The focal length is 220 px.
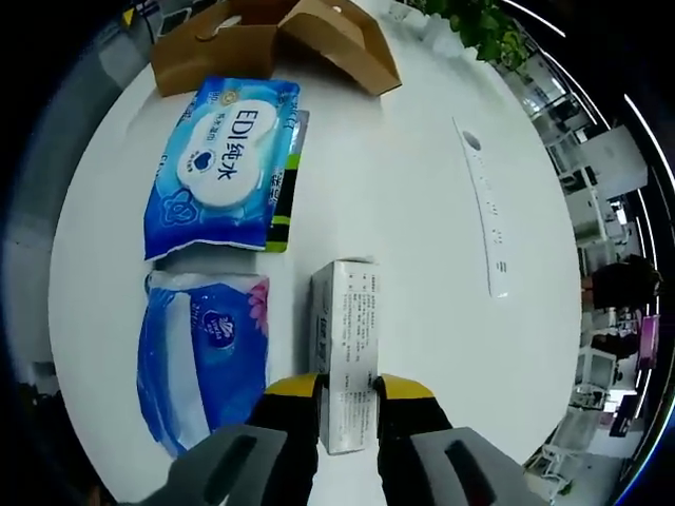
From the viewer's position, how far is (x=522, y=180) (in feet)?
1.09

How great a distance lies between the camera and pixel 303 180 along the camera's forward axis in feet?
0.60

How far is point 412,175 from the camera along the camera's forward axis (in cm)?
22.4

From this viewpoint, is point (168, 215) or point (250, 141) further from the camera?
point (250, 141)

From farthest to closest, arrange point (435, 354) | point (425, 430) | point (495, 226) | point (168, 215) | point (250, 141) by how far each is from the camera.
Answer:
point (495, 226), point (435, 354), point (250, 141), point (168, 215), point (425, 430)

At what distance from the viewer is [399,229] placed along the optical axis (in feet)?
0.68

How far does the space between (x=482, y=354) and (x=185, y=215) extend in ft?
1.07

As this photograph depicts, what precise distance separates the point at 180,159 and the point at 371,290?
6.88 inches

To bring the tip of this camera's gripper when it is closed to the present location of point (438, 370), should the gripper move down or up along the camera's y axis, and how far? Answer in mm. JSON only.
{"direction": "down", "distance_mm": 47}

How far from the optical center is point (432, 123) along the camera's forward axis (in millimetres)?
258

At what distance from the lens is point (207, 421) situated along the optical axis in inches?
3.17

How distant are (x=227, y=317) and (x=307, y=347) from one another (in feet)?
0.26

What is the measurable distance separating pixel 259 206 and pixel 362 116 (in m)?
0.18

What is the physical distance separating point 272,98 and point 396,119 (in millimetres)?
160

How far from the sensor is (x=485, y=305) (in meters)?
0.23

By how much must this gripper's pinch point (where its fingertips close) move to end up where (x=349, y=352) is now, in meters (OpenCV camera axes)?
(-0.010, -0.014, -0.019)

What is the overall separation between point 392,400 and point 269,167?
0.16 m

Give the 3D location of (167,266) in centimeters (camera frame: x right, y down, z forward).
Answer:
(-14.5, -0.4, 13.7)

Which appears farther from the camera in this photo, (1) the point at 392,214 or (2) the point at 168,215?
(1) the point at 392,214

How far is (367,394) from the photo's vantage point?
0.351ft

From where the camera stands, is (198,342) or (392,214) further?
(392,214)

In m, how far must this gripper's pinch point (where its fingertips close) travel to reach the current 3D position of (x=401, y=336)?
0.07

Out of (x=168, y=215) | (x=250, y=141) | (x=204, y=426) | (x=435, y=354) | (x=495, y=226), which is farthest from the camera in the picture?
(x=495, y=226)

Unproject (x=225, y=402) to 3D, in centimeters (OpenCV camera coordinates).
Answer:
(-6.4, 6.9, 8.9)

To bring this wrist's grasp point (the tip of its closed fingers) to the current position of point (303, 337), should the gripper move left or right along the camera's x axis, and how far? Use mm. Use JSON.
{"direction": "left", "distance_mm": 45}

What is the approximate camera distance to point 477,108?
0.34 m

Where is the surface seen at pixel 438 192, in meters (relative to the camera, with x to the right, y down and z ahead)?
(0.105, -0.091, 0.233)
